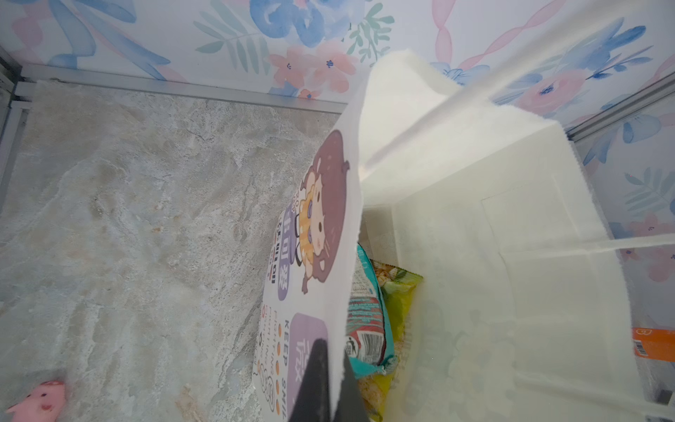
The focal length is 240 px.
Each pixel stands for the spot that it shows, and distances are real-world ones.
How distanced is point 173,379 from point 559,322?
377mm

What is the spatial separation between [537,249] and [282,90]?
421mm

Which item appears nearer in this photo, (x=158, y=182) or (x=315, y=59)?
(x=158, y=182)

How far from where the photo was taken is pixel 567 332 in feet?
0.585

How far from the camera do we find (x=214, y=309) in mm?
296

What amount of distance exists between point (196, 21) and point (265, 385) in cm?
40.8

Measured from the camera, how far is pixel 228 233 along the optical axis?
1.071ft

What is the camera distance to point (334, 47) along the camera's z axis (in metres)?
0.369

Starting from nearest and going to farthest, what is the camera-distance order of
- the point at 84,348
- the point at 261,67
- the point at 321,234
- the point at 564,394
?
the point at 321,234 < the point at 564,394 < the point at 84,348 < the point at 261,67

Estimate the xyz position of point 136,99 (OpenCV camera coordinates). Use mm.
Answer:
(-286, -158, 344)

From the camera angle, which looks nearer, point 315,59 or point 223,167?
point 223,167

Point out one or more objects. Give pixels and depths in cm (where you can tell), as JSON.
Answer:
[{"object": "glossy teal plastic pouch", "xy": [367, 322], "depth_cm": 19.0}, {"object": "grey marble counter", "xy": [146, 219], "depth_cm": 30.4}, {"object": "yellow-green plastic pouch", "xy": [396, 293]}, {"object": "cream-white paper bag", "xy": [456, 219], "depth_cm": 22.9}]

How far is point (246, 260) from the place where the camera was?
1.059ft

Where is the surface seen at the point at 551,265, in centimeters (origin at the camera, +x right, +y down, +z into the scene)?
(17.0, 3.7, 18.3)

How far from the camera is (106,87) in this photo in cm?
33.8

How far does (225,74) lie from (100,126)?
0.610ft

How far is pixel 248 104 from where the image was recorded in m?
0.393

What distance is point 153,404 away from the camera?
0.255 m
